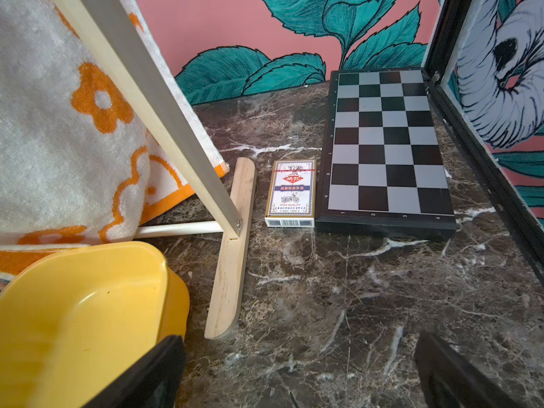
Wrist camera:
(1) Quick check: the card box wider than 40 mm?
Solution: Yes.
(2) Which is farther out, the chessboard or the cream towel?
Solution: The chessboard, it's more distant.
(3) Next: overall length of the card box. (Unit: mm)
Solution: It's about 88 mm long.
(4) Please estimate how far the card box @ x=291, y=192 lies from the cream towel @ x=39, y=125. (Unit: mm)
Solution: 218 mm or so.
